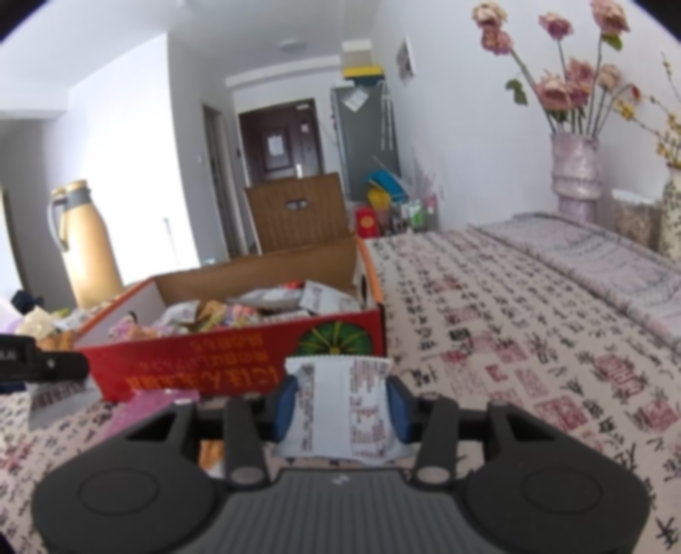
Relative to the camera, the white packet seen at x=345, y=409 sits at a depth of 12.2 centimetres.
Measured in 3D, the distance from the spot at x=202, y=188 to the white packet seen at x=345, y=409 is 338.9 centimetres.
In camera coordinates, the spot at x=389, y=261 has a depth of 54.7 centimetres.
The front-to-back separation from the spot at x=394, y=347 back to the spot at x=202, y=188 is 260.8 centimetres.
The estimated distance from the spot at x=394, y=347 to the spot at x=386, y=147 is 301.8 centimetres.
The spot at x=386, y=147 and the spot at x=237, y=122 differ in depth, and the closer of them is the spot at x=386, y=147.
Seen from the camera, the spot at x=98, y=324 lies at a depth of 30.1 centimetres.
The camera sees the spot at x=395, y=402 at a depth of 11.1 centimetres.
